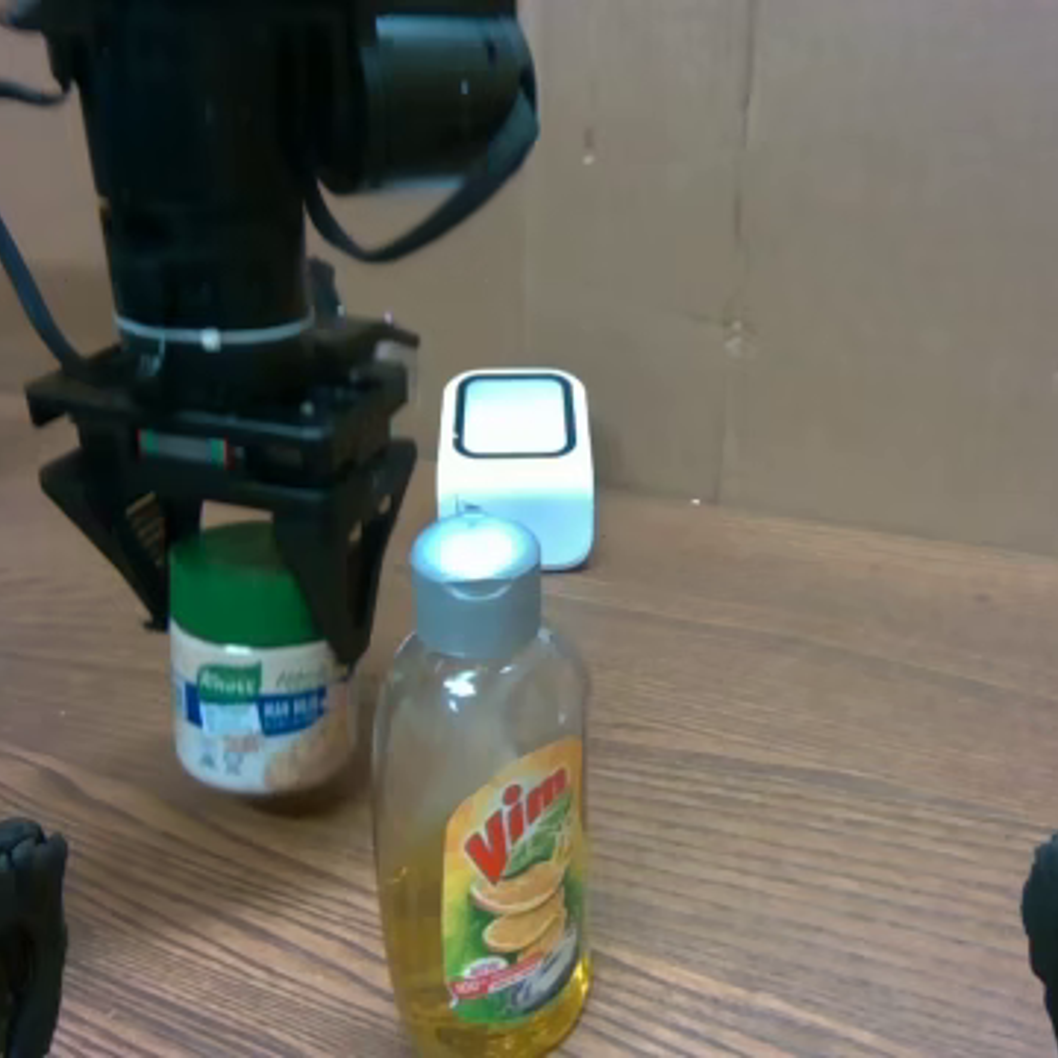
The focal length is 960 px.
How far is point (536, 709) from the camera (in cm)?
23.3
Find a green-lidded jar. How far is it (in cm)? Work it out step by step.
Position in the image: (260, 677)
Edge pixels: (175, 663), (330, 653)
Apparent span = √((330 − 175)² + (663 − 653)²) = 155 px
Actual span ≈ 5.3 cm
Depth = focal length × actual span ÷ apparent span = 960 × 5.3 ÷ 155 = 32.8 cm
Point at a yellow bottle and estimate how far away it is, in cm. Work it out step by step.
Position in the image: (480, 806)
Edge pixels: (374, 787), (582, 785)
Apparent span = √((582 − 374)² + (787 − 785)²) = 208 px
Actual span ≈ 5.3 cm
Depth = focal length × actual span ÷ apparent span = 960 × 5.3 ÷ 208 = 24.5 cm
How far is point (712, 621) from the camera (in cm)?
51.1
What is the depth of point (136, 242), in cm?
25.9
